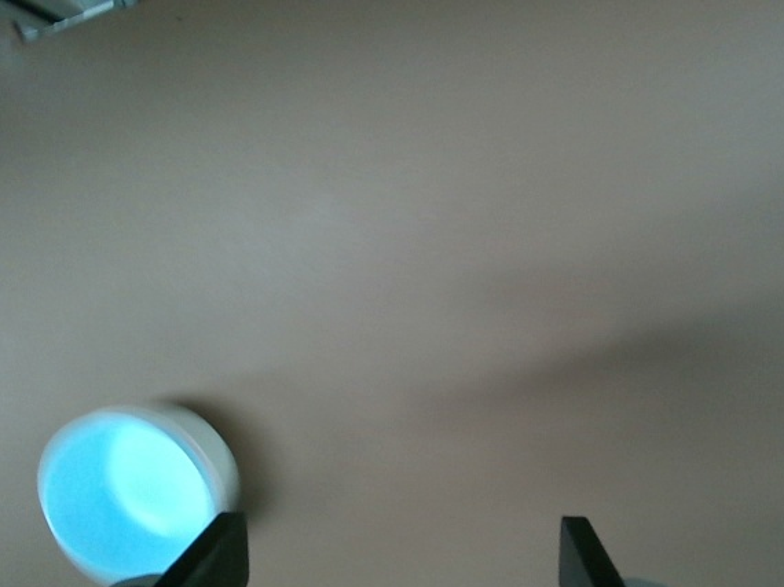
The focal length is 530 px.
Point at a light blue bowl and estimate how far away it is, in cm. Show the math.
Position in the image: (132, 480)
Endpoints: (61, 548), (199, 418)
Apparent size = sqrt((199 - 61)**2 + (548 - 418)**2) = 190 px
Actual size ~ 13.1 cm
Distance from the camera = focal length * actual size / apparent size = 530 * 13.1 / 190 = 36.5 cm
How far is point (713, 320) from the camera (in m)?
0.367
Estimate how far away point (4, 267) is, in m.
0.401
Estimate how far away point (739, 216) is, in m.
0.354
